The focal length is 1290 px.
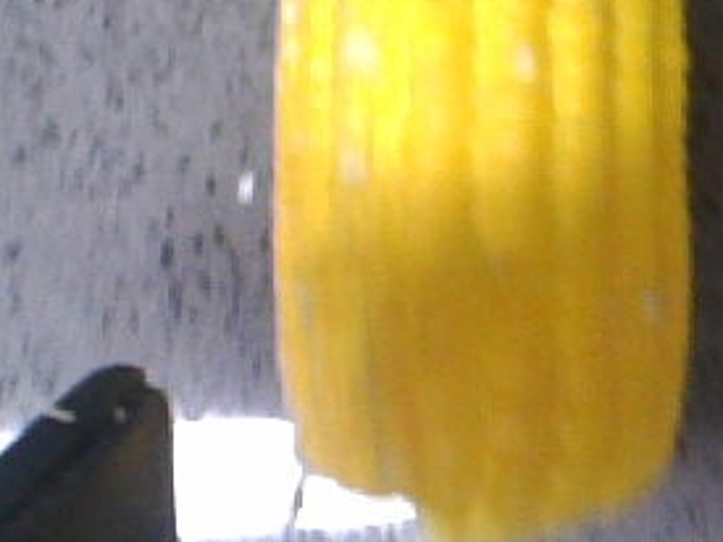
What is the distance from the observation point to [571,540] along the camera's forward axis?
189 millimetres

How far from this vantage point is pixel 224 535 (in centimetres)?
19.5

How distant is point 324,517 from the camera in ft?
0.63

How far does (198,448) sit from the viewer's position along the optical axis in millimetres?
195

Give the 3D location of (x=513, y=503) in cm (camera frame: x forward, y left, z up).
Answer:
(14.9, -1.7, -2.6)

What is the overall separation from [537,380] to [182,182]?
0.07 m

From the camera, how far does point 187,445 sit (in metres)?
0.20

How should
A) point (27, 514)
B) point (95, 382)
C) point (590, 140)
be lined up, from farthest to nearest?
point (590, 140)
point (95, 382)
point (27, 514)

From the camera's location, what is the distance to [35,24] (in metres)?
0.19

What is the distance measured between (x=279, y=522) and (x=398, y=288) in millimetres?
61

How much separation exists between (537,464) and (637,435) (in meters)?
0.01

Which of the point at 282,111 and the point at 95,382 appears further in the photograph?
the point at 282,111

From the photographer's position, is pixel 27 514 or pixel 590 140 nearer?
pixel 27 514

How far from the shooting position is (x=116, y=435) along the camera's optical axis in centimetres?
10.6

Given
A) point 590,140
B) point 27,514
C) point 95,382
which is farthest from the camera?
point 590,140

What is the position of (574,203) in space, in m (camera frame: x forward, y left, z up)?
(0.143, -0.024, 0.007)

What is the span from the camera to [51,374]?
0.644 feet

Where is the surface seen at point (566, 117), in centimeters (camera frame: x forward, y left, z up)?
(14.2, -2.3, 1.7)

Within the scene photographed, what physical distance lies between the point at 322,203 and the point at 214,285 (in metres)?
0.05

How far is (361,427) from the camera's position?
14.9 cm

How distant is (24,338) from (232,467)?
3.5cm

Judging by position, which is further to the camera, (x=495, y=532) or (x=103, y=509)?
(x=495, y=532)
